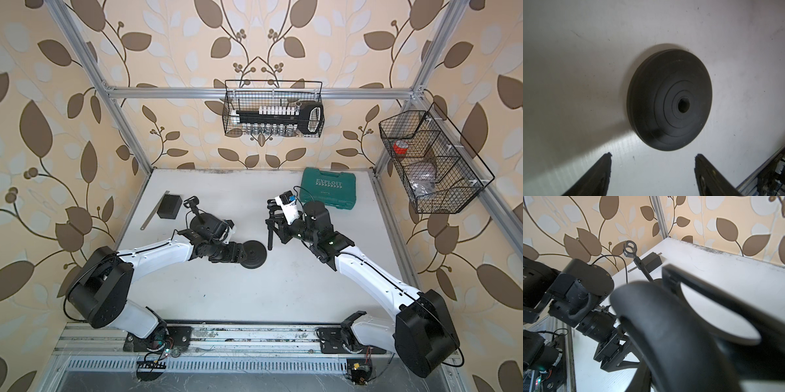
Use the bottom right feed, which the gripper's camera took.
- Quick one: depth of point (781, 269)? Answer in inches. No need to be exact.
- 13 inches
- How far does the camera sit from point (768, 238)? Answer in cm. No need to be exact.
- 33 centimetres
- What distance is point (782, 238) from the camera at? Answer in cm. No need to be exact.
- 31 centimetres
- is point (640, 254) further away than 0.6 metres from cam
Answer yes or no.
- Yes
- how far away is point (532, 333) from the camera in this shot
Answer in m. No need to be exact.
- 0.37 metres
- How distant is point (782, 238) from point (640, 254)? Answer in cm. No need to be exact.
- 68 centimetres
